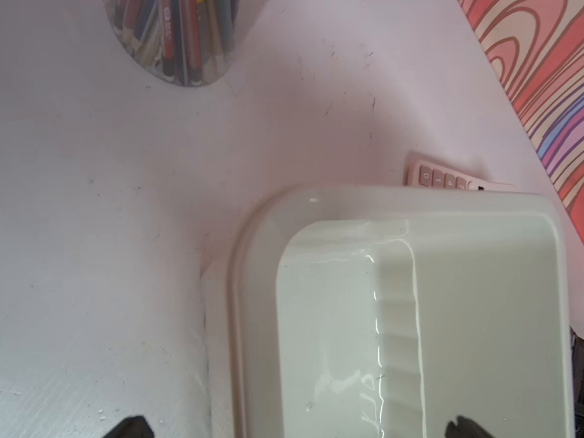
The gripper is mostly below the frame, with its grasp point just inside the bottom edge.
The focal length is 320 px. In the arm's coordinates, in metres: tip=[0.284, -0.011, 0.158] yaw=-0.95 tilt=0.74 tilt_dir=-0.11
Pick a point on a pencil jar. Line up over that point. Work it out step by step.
Pencil jar: at (180, 19)
Spot straight below the gripper: (183, 345)
Gap right in the picture ≈ -0.017 m
Gap up in the picture ≈ 0.177 m
Picture right, in the arm's axes = (cos(yaw), sin(yaw)) = (cos(-0.95), sin(-0.95)) = (0.582, -0.813)
Picture up, in the arm's axes = (-sin(yaw), cos(yaw)) = (0.813, 0.582)
Move = gap right × picture right + gap up × picture up = -0.017 × (0.582, -0.813) + 0.177 × (0.813, 0.582) = (0.134, 0.117) m
Goal = tip + move = (0.284, -0.011) + (0.134, 0.117) = (0.418, 0.106) m
Distance to move = √(0.134² + 0.117²) = 0.178 m
Lined up before moving (within 0.02 m)? 0.178 ≥ 0.02, so no
